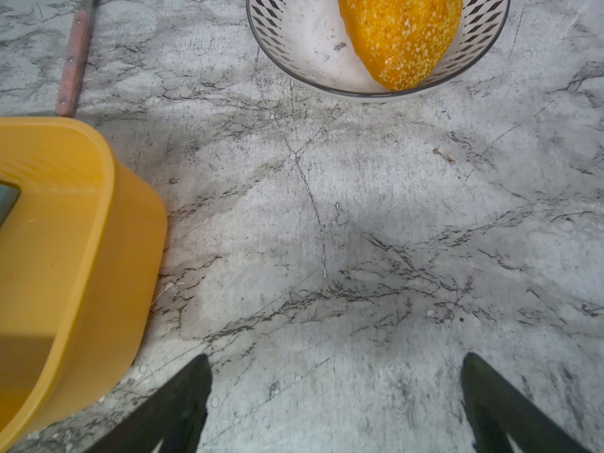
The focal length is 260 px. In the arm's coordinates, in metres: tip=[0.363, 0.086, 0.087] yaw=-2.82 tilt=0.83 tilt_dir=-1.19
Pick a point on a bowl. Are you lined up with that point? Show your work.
Bowl: at (298, 29)
Going straight down, the gripper lands at: (344, 355)
Gap right in the picture ≈ -0.043 m
Gap up in the picture ≈ 0.257 m
Picture right, in the arm's axes = (cos(yaw), sin(yaw)) = (cos(-2.82), sin(-2.82)) = (-0.949, -0.316)
Picture up, in the arm's axes = (-sin(yaw), cos(yaw)) = (0.316, -0.949)
Move = gap right × picture right + gap up × picture up = -0.043 × (-0.949, -0.316) + 0.257 × (0.316, -0.949) = (0.122, -0.230) m
Goal = tip + move = (0.363, 0.086) + (0.122, -0.230) = (0.485, -0.144) m
Length of the move = √(0.122² + (-0.230)²) = 0.260 m
Lined up (within 0.02 m)? 0.260 ≥ 0.02, so no
